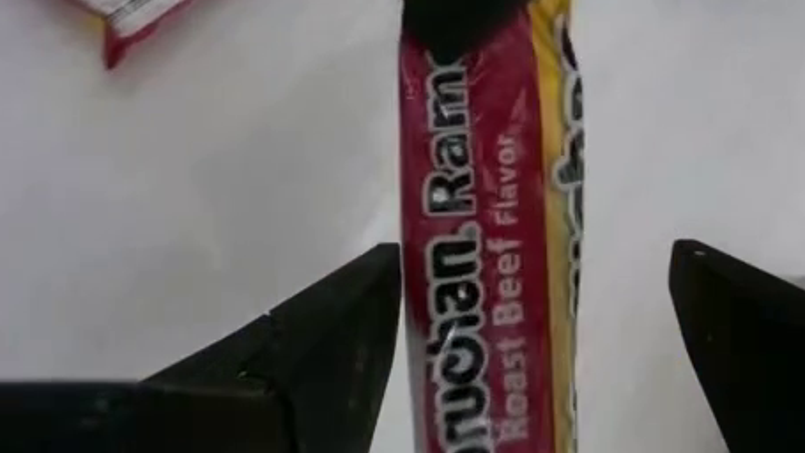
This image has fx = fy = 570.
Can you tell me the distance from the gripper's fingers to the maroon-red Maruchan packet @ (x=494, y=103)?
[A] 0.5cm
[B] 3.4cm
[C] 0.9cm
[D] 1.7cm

B

